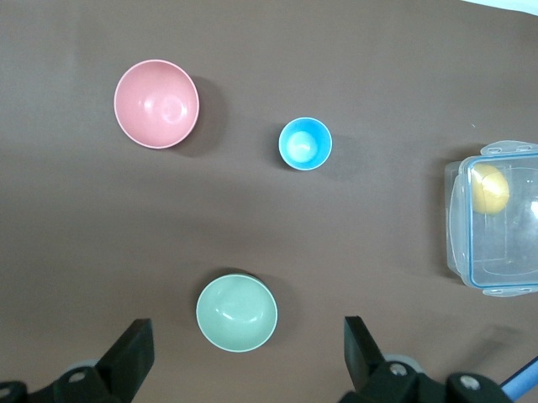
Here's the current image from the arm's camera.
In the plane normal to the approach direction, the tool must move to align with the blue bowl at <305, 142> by 0.073 meters right and 0.116 meters up.
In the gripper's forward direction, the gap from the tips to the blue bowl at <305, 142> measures 0.398 meters.
